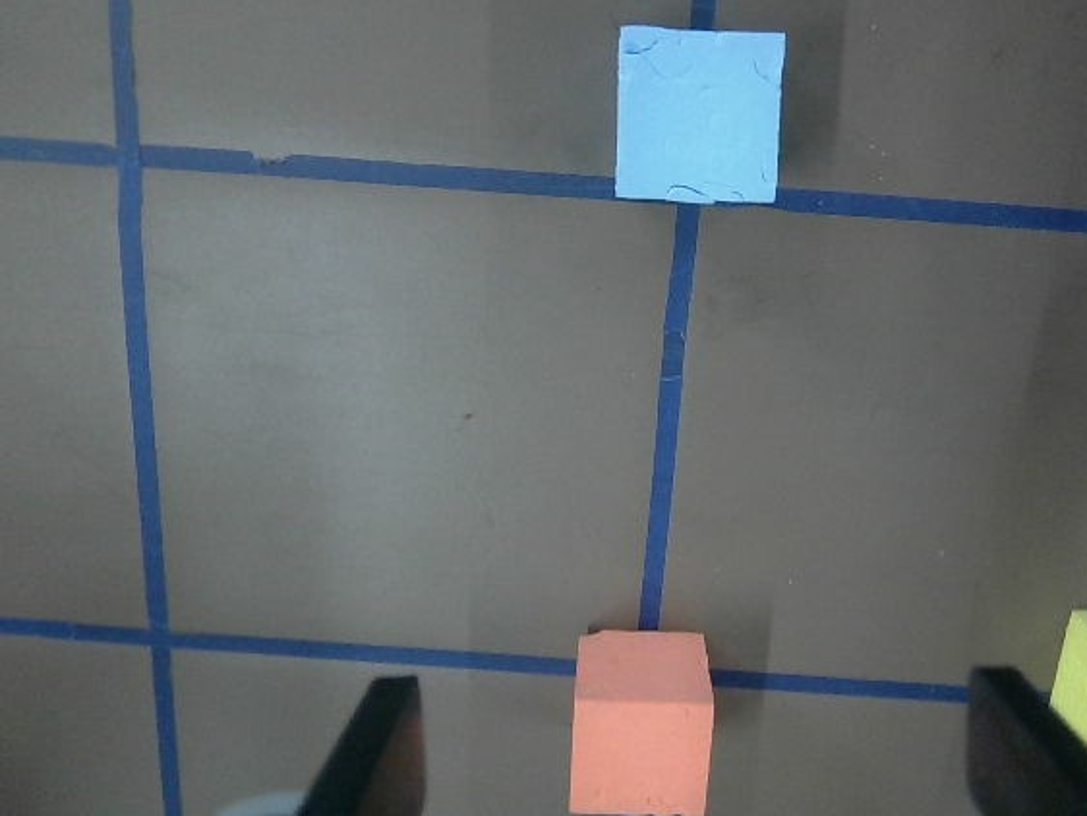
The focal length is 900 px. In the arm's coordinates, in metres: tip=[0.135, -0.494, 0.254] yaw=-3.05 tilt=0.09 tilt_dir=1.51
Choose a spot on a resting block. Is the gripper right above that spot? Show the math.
Resting block: pixel (643, 726)
Spot straight below the gripper: (657, 378)
Gap right in the image ≈ -0.009 m
Gap up in the image ≈ -0.143 m
Image right, in the arm's axes = (cos(yaw), sin(yaw)) = (cos(-3.05), sin(-3.05)) = (-0.996, -0.091)
Image up, in the arm's axes = (-sin(yaw), cos(yaw)) = (0.091, -0.996)
Move = gap right × image right + gap up × image up = -0.009 × (-0.996, -0.091) + (-0.143) × (0.091, -0.996) = (-0.004, 0.143) m
New position = tip + move = (0.135, -0.494) + (-0.004, 0.143) = (0.131, -0.351) m
Distance to move = √((-0.004)² + 0.143²) = 0.143 m
Lined up (within 0.02 m)? 0.143 ≥ 0.02, so no
